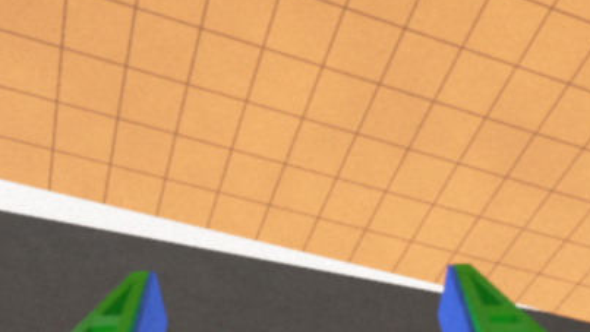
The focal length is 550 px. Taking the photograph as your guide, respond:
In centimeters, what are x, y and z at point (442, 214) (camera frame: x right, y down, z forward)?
(6.5, 2.1, 24.2)

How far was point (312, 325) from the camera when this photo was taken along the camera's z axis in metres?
1.676

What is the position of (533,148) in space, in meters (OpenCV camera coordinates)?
(0.097, -0.007, 0.223)

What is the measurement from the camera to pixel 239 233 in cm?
24.8

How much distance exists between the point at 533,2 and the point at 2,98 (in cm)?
19.5

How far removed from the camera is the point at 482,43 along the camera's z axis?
19.8cm

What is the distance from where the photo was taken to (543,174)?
0.755 ft

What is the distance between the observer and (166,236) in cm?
25.0

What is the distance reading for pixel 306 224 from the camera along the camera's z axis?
0.245 metres

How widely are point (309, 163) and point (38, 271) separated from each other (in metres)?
1.531

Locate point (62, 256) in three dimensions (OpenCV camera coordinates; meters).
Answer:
(-0.637, 0.249, 1.514)

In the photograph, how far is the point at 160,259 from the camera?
1.521 m

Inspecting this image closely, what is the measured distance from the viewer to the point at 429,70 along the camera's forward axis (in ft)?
0.670

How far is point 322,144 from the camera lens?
22.2 cm
